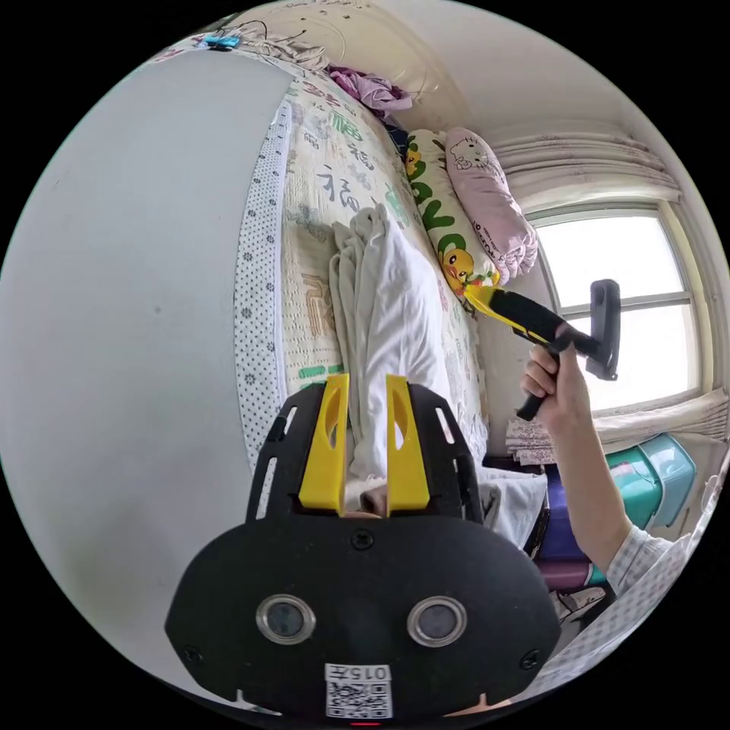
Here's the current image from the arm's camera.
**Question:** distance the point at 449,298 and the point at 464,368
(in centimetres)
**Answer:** Around 27.6 centimeters.

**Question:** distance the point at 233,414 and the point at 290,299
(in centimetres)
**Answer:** Around 12.8 centimeters.

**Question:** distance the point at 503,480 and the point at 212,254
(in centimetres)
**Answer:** Around 42.6 centimeters.

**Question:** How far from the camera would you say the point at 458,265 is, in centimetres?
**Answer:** Around 68.2 centimeters.

